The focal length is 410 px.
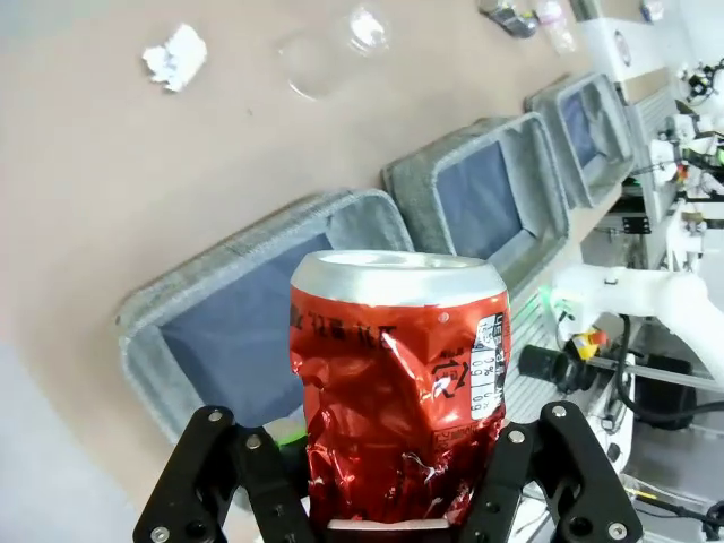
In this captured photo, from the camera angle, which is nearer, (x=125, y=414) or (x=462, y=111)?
(x=125, y=414)

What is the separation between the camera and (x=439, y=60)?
52.7cm

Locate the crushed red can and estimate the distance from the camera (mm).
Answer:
[396,396], 96 mm

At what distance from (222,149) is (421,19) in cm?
35.3

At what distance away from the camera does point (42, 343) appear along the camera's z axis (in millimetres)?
288

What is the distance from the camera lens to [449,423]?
0.10m

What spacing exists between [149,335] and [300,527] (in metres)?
0.32

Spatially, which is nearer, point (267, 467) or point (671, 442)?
point (267, 467)

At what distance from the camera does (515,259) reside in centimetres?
63.4

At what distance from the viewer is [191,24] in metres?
0.34

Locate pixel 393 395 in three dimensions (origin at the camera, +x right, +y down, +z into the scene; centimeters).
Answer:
(0.7, 2.8, 9.7)

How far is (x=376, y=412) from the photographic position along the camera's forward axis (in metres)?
0.10

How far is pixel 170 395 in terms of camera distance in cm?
34.8

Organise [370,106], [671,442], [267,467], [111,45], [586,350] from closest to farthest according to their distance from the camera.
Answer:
[267,467] → [111,45] → [370,106] → [586,350] → [671,442]

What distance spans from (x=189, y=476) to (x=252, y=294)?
0.32m

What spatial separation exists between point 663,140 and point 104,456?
7.314 feet

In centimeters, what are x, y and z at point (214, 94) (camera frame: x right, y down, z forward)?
(-15.1, -18.3, 36.3)

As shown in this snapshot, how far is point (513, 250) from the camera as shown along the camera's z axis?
635mm
